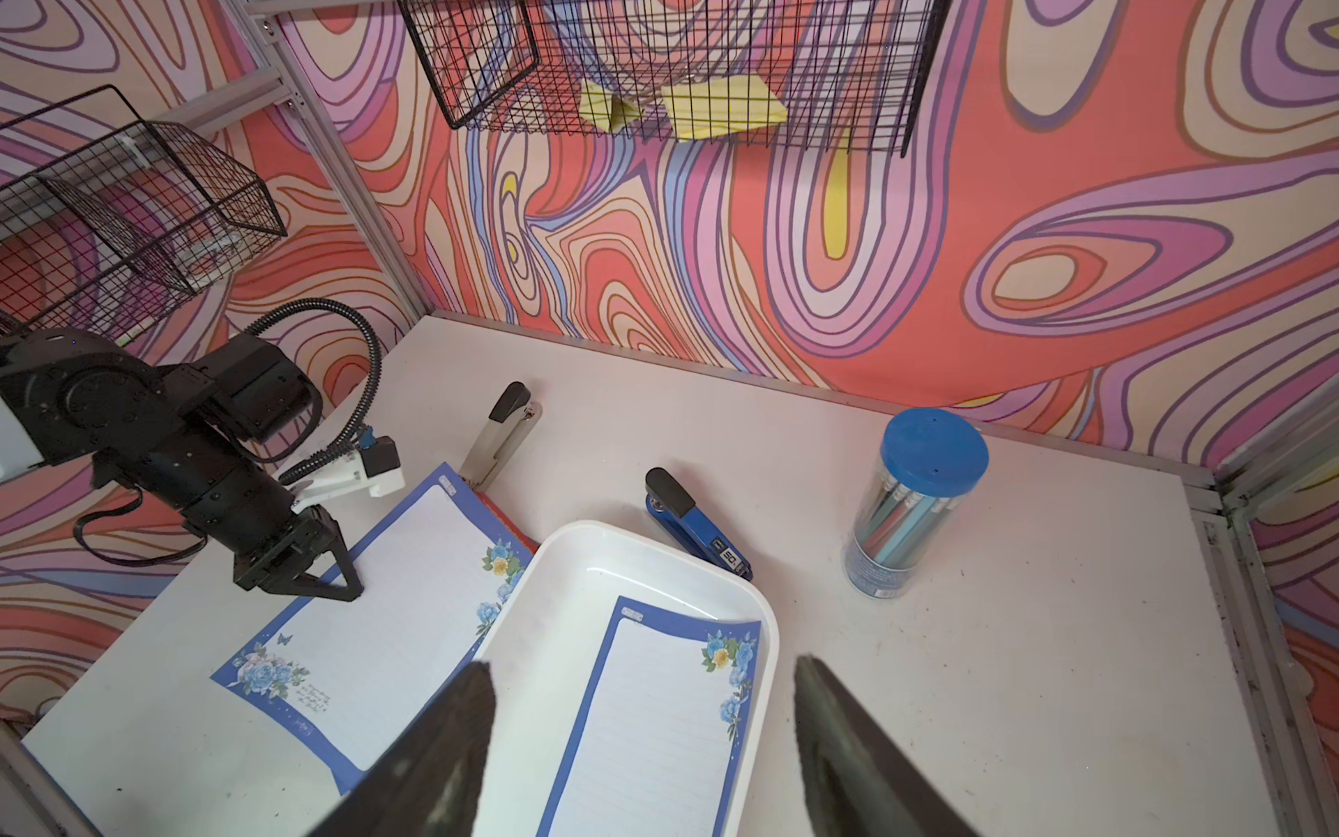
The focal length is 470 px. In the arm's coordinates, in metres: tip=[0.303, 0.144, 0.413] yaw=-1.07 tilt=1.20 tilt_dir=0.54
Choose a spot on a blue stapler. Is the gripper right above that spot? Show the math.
Blue stapler: at (698, 525)
Where the gripper would land: (702, 829)
Error right in the picture ≈ 0.014 m
Error up in the picture ≈ 0.238 m
Picture right, in the arm's axes = (cos(yaw), sin(yaw)) = (cos(-1.07), sin(-1.07)) = (0.480, -0.877)
Picture up, in the arm's axes = (-sin(yaw), cos(yaw)) = (0.877, 0.480)
Move = error right * picture right + error up * picture up = 0.014 * (0.480, -0.877) + 0.238 * (0.877, 0.480) = (0.215, 0.102) m
New position = tip + move = (0.303, 0.144) + (0.215, 0.102) = (0.518, 0.246) m
Length of the move = sqrt(0.215^2 + 0.102^2) = 0.238 m
Lined up (within 0.02 m)? 0.238 >= 0.02, so no
